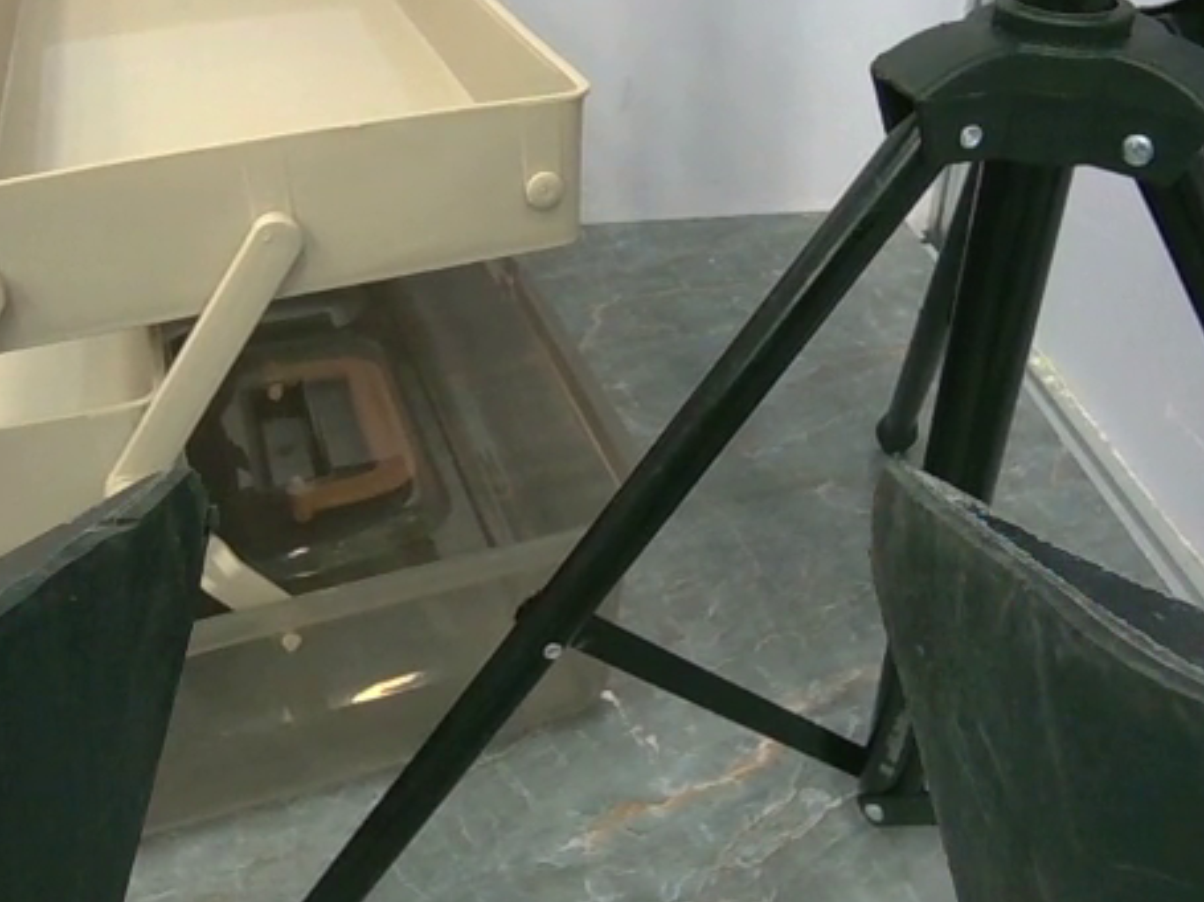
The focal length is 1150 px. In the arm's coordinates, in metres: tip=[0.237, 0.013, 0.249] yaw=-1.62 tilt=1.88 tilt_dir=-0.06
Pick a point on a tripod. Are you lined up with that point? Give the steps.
Tripod: pixel (1067, 80)
Going straight down, the gripper lands: below the picture
Offset right in the picture ≈ 0.100 m
Offset up in the picture ≈ 0.094 m
Picture right, in the arm's axes = (cos(yaw), sin(yaw)) = (cos(-1.62), sin(-1.62)) = (-0.049, -0.999)
Picture up, in the arm's axes = (-sin(yaw), cos(yaw)) = (0.999, -0.049)
Move = offset right × picture right + offset up × picture up = 0.100 × (-0.049, -0.999) + 0.094 × (0.999, -0.049) = (0.089, -0.105) m
Goal = tip + move = (0.237, 0.013) + (0.089, -0.105) = (0.326, -0.092) m
Distance to move = √(0.089² + (-0.105)²) = 0.138 m
Lined up (within 0.02 m)? 0.138 ≥ 0.02, so no
